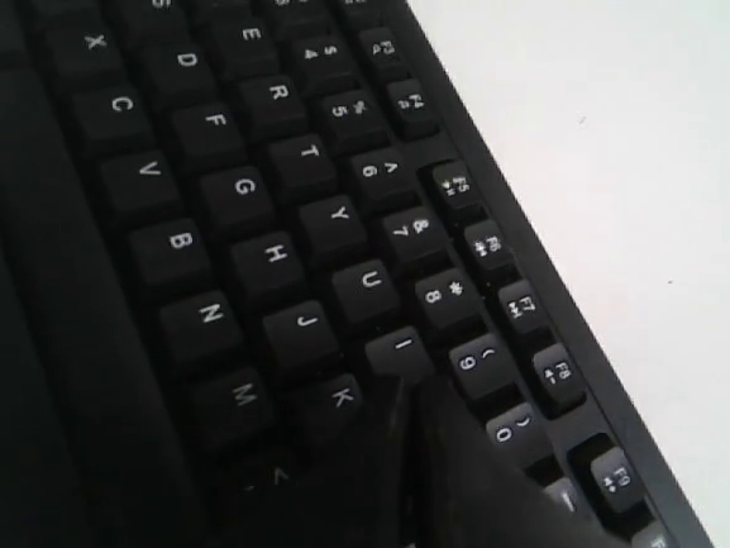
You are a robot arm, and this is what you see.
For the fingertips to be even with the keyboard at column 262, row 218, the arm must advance 4.6 cm.
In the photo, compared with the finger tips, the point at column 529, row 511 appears lower.
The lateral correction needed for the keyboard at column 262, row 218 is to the left.
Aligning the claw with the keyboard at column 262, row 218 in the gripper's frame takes 3.5 cm to the left and 3.5 cm up.
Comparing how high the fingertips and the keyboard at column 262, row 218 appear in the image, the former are lower.
